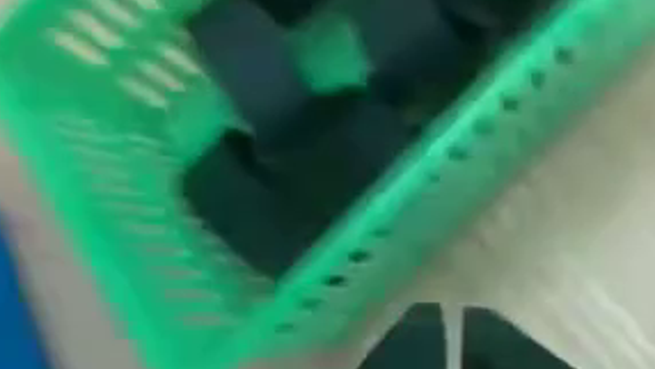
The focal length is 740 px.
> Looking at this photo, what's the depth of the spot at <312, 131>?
About 18.1 cm from the camera.
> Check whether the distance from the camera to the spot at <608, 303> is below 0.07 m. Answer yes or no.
No.
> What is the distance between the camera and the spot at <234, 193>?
About 18.3 cm.
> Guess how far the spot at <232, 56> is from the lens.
Close to 19.6 cm.
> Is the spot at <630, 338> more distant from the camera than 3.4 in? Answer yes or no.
Yes.
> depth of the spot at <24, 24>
Roughly 18.9 cm from the viewpoint.
